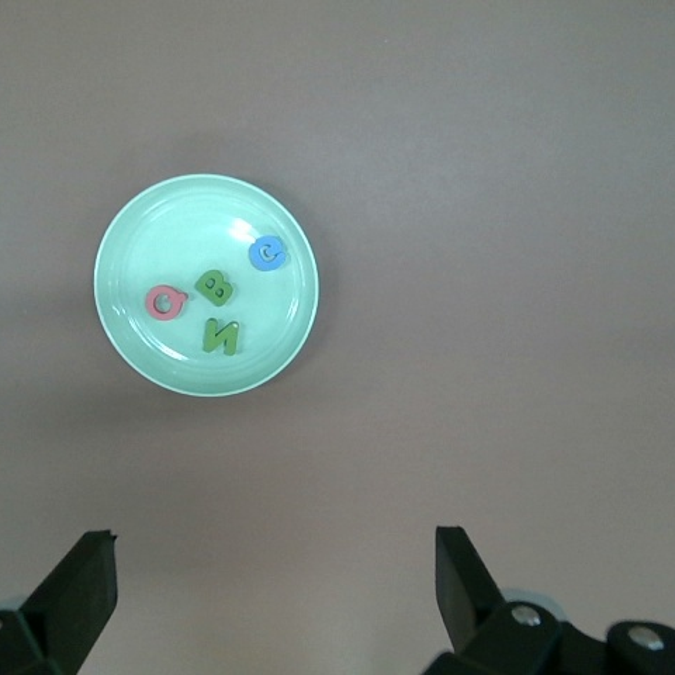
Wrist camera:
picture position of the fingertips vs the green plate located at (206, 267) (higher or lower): Lower.
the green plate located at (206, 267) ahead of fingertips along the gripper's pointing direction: 350 mm.
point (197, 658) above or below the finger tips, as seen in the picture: Below.
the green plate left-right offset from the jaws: 83 mm left.
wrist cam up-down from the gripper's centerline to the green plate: 86 mm up.
